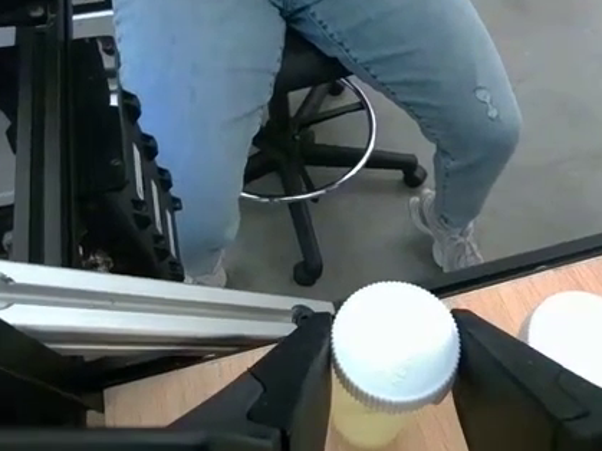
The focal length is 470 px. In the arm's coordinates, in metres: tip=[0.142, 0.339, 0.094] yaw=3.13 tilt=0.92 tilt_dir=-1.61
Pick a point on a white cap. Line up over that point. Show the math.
White cap: pixel (391, 355)
Where the gripper would land: (388, 333)
Offset right in the image ≈ -0.002 m
Offset up in the image ≈ -0.010 m
Image right, in the arm's axes = (cos(yaw), sin(yaw)) = (cos(3.13), sin(3.13)) = (-1.000, 0.012)
Image up, in the arm's axes = (-sin(yaw), cos(yaw)) = (-0.012, -1.000)
Move = offset right × image right + offset up × image up = -0.002 × (-1.000, 0.012) + (-0.010) × (-0.012, -1.000) = (0.002, 0.010) m
New position = tip + move = (0.142, 0.339) + (0.002, 0.010) = (0.144, 0.349) m
Length of the move = √(0.002² + 0.010²) = 0.010 m
Lined up before moving (within 0.02 m)? 0.010 < 0.02, so yes
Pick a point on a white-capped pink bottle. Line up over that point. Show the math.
White-capped pink bottle: pixel (591, 343)
Where the gripper would land: (388, 333)
Offset right in the image ≈ 0.042 m
Offset up in the image ≈ -0.006 m
Image right, in the arm's axes = (cos(yaw), sin(yaw)) = (cos(3.13), sin(3.13)) = (-1.000, 0.012)
Image up, in the arm's axes = (-sin(yaw), cos(yaw)) = (-0.012, -1.000)
Move = offset right × image right + offset up × image up = 0.042 × (-1.000, 0.012) + (-0.006) × (-0.012, -1.000) = (-0.042, 0.007) m
New position = tip + move = (0.142, 0.339) + (-0.042, 0.007) = (0.100, 0.346) m
Length of the move = √((-0.042)² + 0.007²) = 0.043 m
Lined up before moving (within 0.02 m)? 0.043 ≥ 0.02, so no
